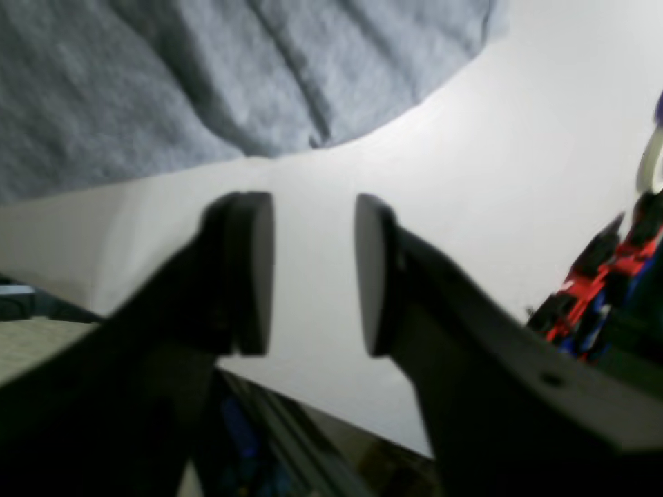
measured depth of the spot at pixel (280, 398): 64.1 cm
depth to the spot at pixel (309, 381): 30.8 cm
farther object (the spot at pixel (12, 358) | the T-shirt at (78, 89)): the spot at pixel (12, 358)
